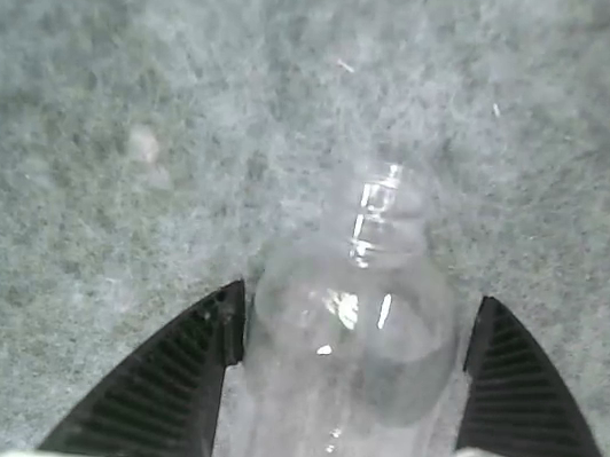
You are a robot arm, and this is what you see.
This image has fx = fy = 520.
depth order pixel (x=518, y=32) vs pixel (x=291, y=386) - farther	pixel (x=291, y=386)
pixel (x=599, y=204) depth (from camera) (millimetres)	125
pixel (x=179, y=280)–pixel (x=15, y=195) distance (millimetres)	42
spatial distance pixel (x=407, y=317) to pixel (x=368, y=105) (millimetres)	52
pixel (x=518, y=32) / pixel (x=599, y=204) distance (millimetres)	46
pixel (x=15, y=195) z distance from camera (millimetres)	120
sensor-to-pixel (x=179, y=280) distance (millimetres)	128
pixel (x=368, y=105) camera depth (millimetres)	115
